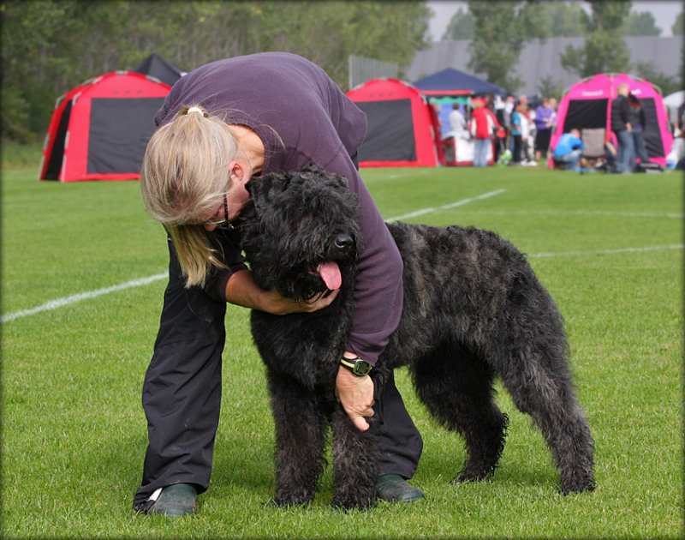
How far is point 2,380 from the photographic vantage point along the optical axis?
5.45 metres

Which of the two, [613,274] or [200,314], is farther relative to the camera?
[613,274]

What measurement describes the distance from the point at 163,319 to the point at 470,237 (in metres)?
1.43

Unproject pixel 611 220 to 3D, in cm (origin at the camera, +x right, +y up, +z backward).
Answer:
(443, 81, -1380)

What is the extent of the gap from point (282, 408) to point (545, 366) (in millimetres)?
1183

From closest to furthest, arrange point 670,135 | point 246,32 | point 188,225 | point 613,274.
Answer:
point 188,225
point 613,274
point 670,135
point 246,32

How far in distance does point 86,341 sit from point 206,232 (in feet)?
11.5

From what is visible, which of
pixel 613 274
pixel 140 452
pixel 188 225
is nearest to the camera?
pixel 188 225

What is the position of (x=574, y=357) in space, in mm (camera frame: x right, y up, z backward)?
(1640, -616, -5938)

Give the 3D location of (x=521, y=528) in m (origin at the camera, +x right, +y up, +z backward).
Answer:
(0.70, -1.01, -3.29)

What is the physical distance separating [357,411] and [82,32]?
1578 inches

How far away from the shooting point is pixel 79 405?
497 cm

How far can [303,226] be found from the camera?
293 cm

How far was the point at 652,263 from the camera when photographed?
9758 millimetres

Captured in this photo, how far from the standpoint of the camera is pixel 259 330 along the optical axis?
341cm

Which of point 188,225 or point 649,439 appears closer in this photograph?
point 188,225

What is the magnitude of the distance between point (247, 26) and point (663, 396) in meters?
49.6

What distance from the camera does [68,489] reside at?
3.77 m

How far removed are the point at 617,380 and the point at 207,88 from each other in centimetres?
336

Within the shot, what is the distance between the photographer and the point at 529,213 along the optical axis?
1470 cm

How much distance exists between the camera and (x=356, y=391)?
3326 millimetres

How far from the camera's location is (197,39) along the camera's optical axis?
4859 centimetres

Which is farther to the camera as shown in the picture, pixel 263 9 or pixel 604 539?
pixel 263 9
